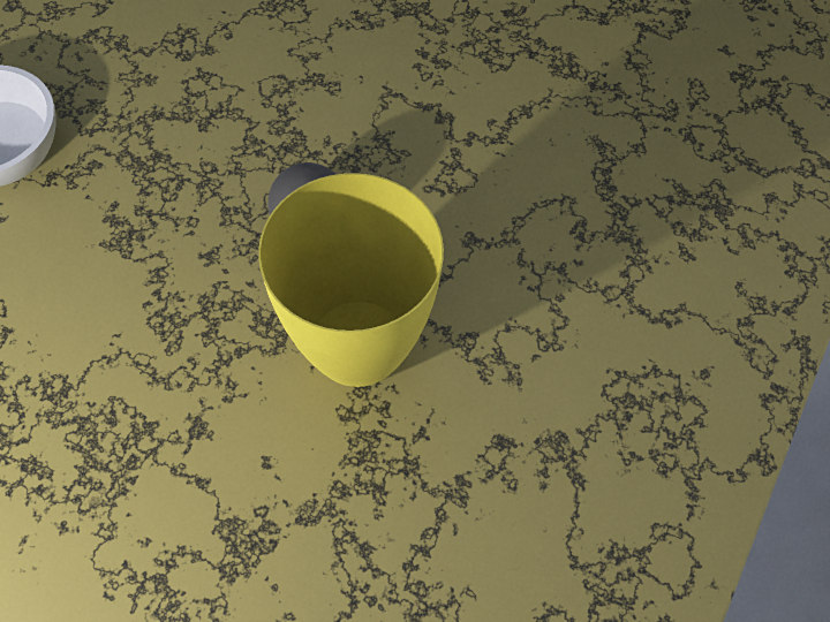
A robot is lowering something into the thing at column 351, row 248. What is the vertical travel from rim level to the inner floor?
Roughly 117 mm
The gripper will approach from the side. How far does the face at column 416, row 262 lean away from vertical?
Roughly 8°
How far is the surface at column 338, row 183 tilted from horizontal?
Roughly 89°
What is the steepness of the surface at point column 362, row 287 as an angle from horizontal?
Roughly 75°
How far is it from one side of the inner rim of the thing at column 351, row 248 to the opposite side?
Roughly 93 mm
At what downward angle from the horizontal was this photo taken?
Roughly 63°
